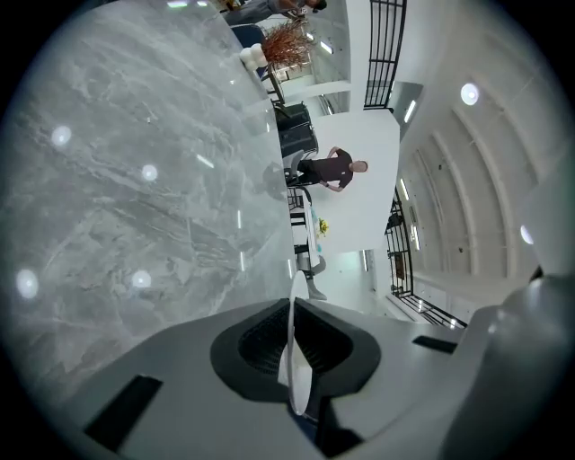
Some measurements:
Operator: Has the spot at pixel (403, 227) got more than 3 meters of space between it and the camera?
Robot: Yes
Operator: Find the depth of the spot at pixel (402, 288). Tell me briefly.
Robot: The spot at pixel (402, 288) sits 3.66 meters from the camera.
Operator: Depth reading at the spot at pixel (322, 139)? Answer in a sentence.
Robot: From the viewpoint of this photo, the spot at pixel (322, 139) is 3.04 meters away.
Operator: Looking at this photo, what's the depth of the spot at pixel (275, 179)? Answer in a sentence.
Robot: The spot at pixel (275, 179) has a depth from the camera of 0.44 meters.
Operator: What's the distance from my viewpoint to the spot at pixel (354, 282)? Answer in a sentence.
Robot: The scene depth at the spot at pixel (354, 282) is 4.68 meters.
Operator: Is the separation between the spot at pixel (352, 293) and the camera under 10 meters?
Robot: Yes
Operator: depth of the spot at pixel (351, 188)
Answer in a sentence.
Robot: Measured from the camera, the spot at pixel (351, 188) is 2.84 meters away.
